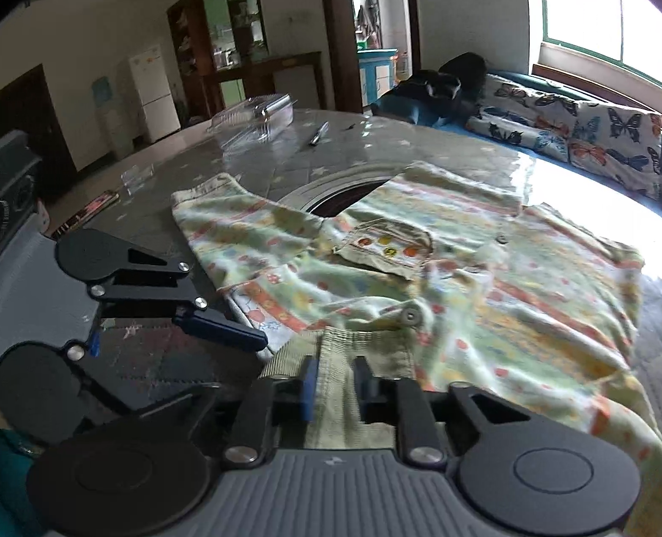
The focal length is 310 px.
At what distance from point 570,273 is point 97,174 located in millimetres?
4835

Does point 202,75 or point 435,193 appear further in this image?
point 202,75

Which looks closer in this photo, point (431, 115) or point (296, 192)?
point (296, 192)

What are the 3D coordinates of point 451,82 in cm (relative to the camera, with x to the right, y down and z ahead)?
(59.6, -94.1, 129.0)

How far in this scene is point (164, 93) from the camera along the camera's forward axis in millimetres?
3462

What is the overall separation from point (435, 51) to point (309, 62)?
1178 millimetres

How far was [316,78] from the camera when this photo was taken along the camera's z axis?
2.51 m

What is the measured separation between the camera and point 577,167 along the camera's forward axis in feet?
3.86

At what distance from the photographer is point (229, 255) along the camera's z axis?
30.5cm

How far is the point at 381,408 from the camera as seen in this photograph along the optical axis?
88mm

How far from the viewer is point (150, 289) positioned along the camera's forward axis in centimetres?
15.3

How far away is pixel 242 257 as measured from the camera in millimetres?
300

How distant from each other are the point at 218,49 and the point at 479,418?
5240mm

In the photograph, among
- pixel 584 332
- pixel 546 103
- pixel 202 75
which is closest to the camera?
pixel 584 332

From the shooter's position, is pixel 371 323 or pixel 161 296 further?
pixel 371 323

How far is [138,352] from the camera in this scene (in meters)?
0.22

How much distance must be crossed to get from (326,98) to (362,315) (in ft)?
9.64

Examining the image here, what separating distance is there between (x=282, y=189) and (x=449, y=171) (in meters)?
0.23

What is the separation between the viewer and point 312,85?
261.2cm

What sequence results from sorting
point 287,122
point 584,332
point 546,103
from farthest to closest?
point 546,103 → point 287,122 → point 584,332

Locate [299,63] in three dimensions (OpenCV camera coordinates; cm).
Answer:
(-27.8, -182.0, 232.8)

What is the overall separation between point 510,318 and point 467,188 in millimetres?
214

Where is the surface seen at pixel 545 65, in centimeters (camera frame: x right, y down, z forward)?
(161.3, -158.4, 158.4)
